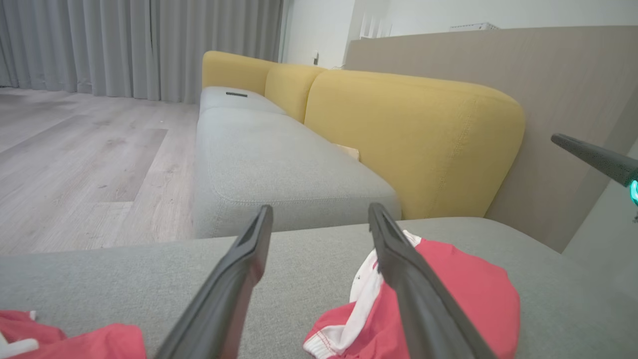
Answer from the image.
**Question:** Estimate the camera's range to pixel [331, 106]. A rough figure will do. Answer in a sentence.
**Answer:** I'd estimate 125 cm.

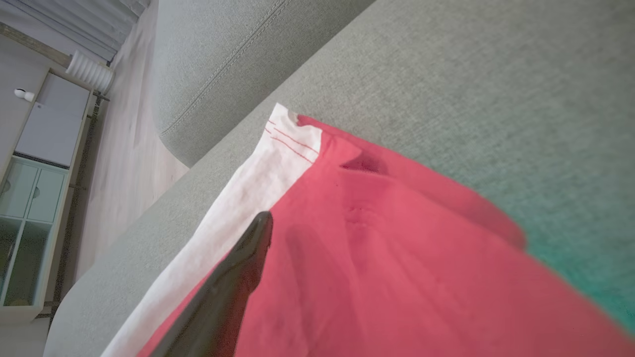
**Question:** Estimate the camera's range to pixel [105, 21]. A rough figure will do. Answer in a sentence.
**Answer:** I'd estimate 258 cm.

